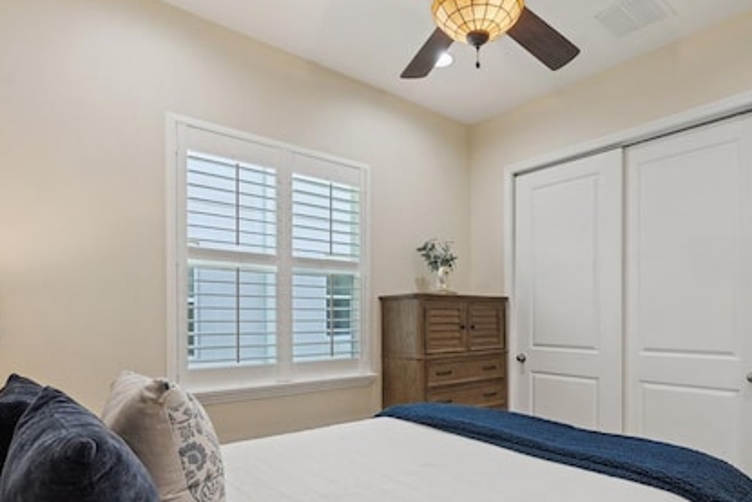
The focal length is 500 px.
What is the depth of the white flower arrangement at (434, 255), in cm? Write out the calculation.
Edges: (418, 255), (457, 255)
Actual size: about 29.3 cm
Size in the image = 457 - 418 = 39 px
Distance from the camera = focal length * actual size / size in the image = 500 * 29.3 / 39 = 375.6 cm
